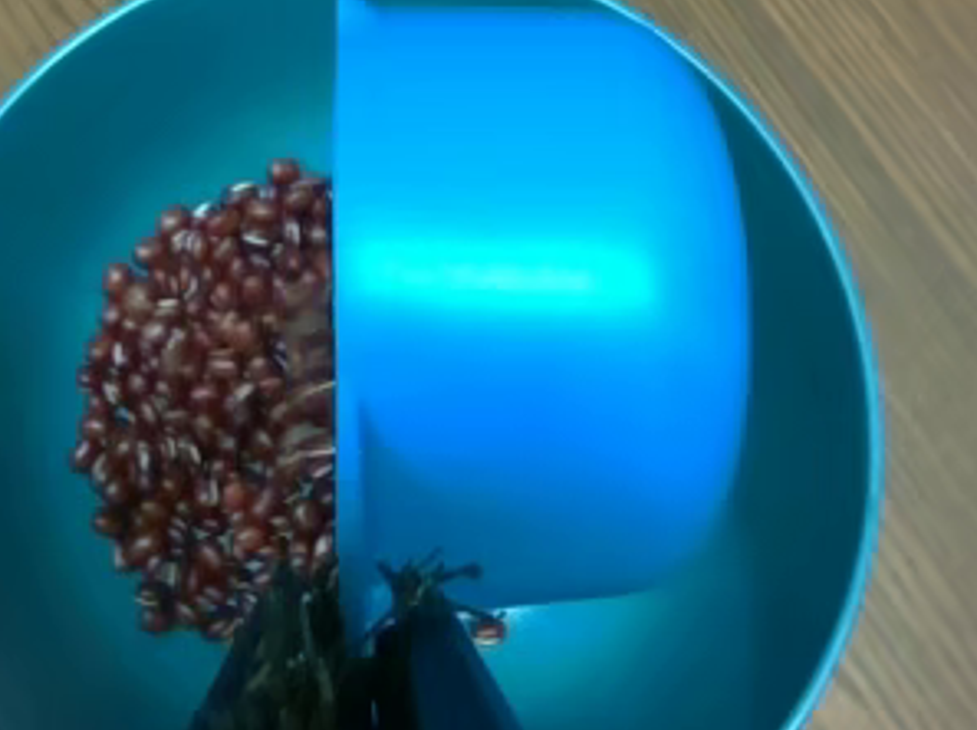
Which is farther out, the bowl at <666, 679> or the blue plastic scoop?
The bowl.

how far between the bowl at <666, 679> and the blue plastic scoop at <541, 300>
12.2 centimeters.

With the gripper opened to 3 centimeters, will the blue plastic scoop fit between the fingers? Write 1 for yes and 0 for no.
0

